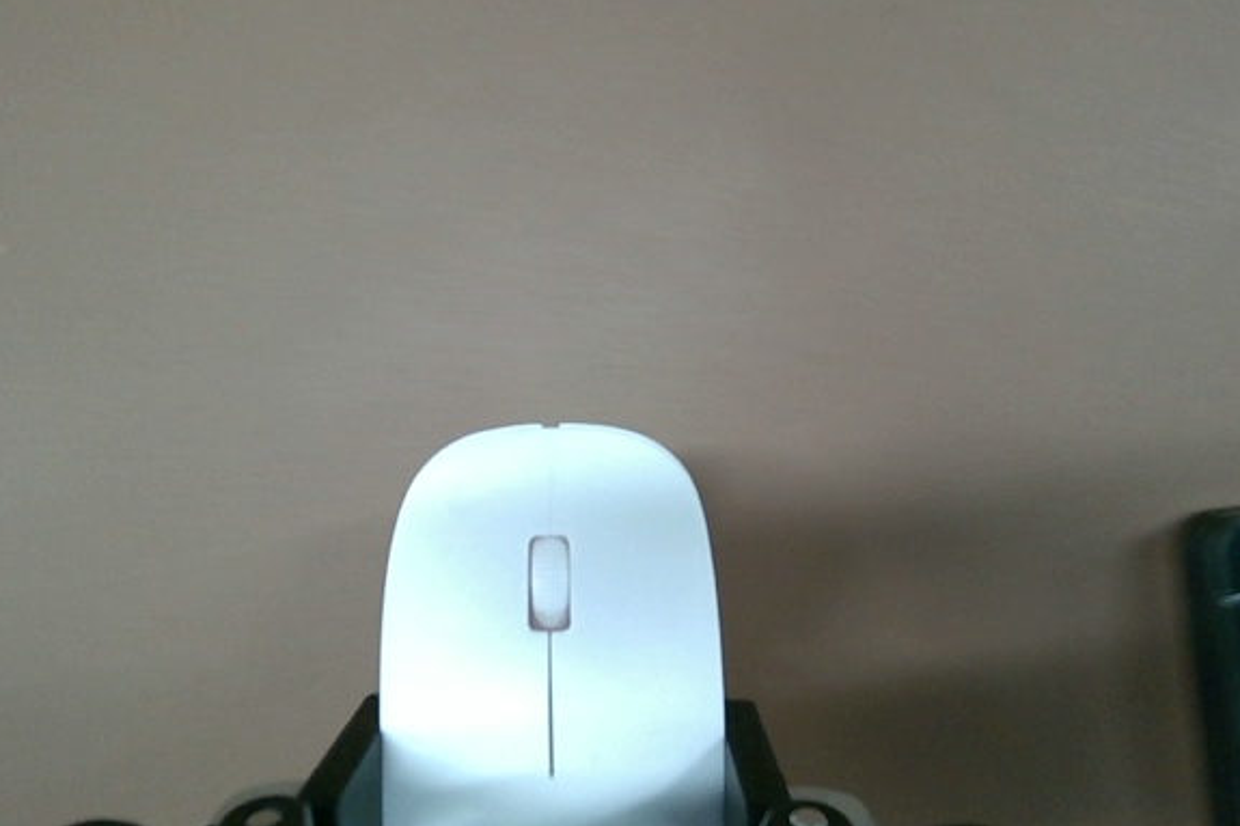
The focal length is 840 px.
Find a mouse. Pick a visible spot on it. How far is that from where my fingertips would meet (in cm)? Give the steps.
Where the fingertips would meet: at (558, 739), depth ≈ 16.4 cm
Mouse: at (553, 656), depth ≈ 14.0 cm
Forward = object depth − fingertip depth = 14.0 − 16.4 = -2.4 cm
Right of the fingertips ≈ 0.1 cm
Down from the fingertips ≈ -2.3 cm
Straight-line distance = √(forward² + right² + down²) = √((-2.4)² + 0.1² + (-2.3)²) = 3.3 cm
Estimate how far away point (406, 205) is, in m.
0.23
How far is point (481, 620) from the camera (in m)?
0.14
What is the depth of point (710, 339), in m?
0.22
